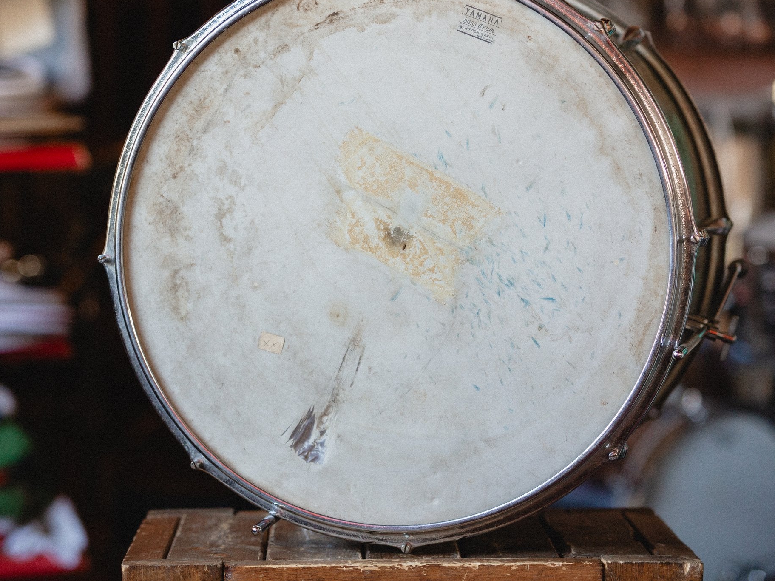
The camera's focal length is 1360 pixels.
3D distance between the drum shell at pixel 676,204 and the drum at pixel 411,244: 24.6 centimetres
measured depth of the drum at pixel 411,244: 129.0 centimetres
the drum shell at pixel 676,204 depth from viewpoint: 122.4 centimetres
